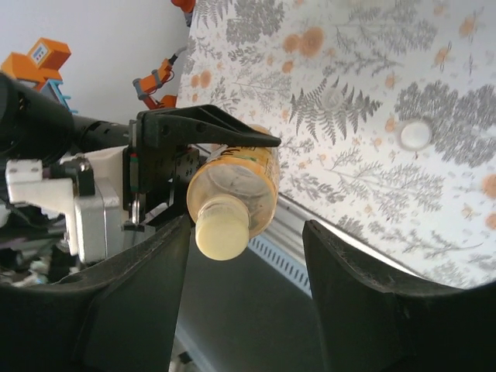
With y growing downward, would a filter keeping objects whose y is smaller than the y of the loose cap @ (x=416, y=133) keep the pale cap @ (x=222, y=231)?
No.
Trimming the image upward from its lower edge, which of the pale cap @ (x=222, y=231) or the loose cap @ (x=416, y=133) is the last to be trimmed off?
The loose cap.
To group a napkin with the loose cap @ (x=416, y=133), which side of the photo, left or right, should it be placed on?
Right.
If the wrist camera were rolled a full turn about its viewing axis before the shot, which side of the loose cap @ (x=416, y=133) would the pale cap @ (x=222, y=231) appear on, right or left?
Left.
